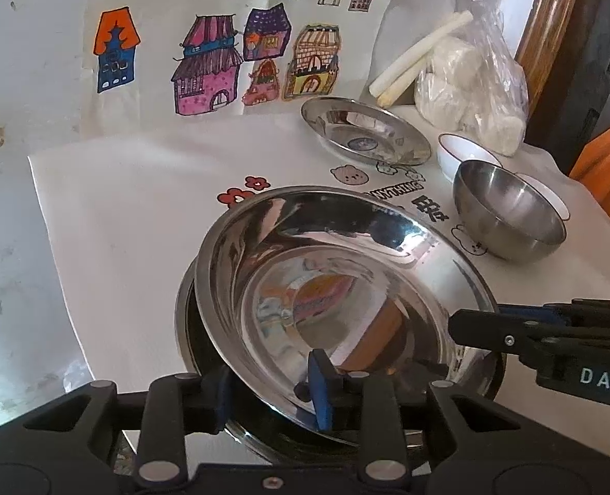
**Question:** Quick one: the white printed tablecloth at column 125, row 221 nearer the lens than pixel column 548, row 1? Answer yes or no.
**Answer:** yes

**Question:** ok so pixel column 446, row 394 and pixel column 57, row 378, which one is further away from the camera in this shot
Reply in plain English.
**Answer:** It would be pixel column 57, row 378.

**Question:** Along the viewing direction, how far away is pixel column 484, row 84? Reply in plain English.
**Answer:** The depth is 48.8 centimetres.

**Question:** What's the camera-distance offset of pixel column 118, row 220 beyond pixel column 390, row 289? Reply in plain English.
**Answer:** Looks like 3.9 centimetres.

**Question:** How far from the camera would you say pixel column 375, row 399 is? Reply in plain English.
**Answer:** Around 8.6 centimetres.

**Question:** How far is it from the white printed tablecloth at column 125, row 221 over to pixel column 484, row 84? Reply in plain English.
**Answer:** Around 50.8 centimetres, point to point.

